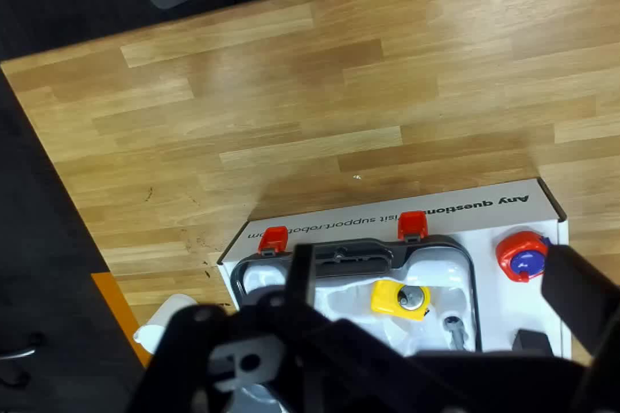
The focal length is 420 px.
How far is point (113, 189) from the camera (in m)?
0.647
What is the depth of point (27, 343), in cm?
191.9
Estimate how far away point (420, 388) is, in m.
0.075
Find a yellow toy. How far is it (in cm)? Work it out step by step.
Pixel: (384, 299)
Edges: (370, 294), (428, 305)
Span in the image = sqrt((428 - 370)**2 + (305 - 294)**2) = 59 px
Real span ~ 6.7 cm
Distance from the camera = focal length * real span / span in the image = 420 * 6.7 / 59 = 47.7 cm
